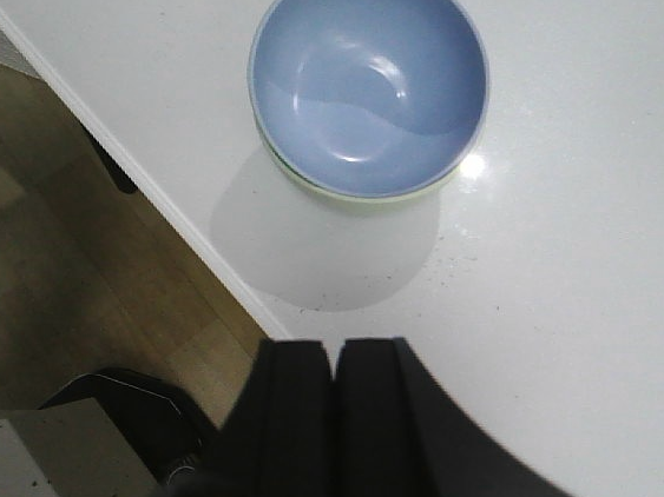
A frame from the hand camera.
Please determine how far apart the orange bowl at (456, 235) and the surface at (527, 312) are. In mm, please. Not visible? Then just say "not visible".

not visible

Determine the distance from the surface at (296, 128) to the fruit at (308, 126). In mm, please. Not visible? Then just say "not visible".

not visible

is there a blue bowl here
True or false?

True.

